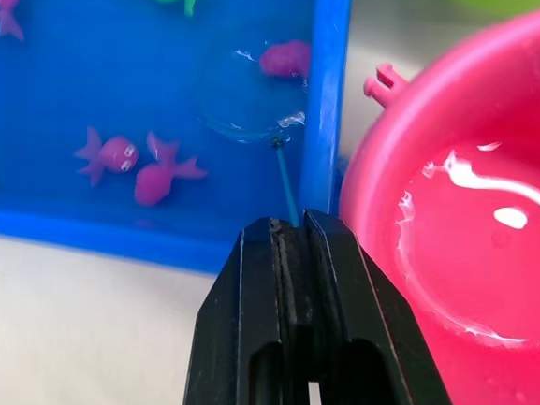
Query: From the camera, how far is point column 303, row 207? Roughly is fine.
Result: 11cm
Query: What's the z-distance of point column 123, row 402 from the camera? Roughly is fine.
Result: 21cm
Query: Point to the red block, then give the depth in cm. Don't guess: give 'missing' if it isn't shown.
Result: missing
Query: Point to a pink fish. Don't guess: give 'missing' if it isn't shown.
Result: column 284, row 60
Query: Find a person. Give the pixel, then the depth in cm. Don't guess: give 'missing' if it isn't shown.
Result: missing
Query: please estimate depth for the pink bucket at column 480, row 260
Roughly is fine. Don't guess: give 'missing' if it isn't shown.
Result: 14cm
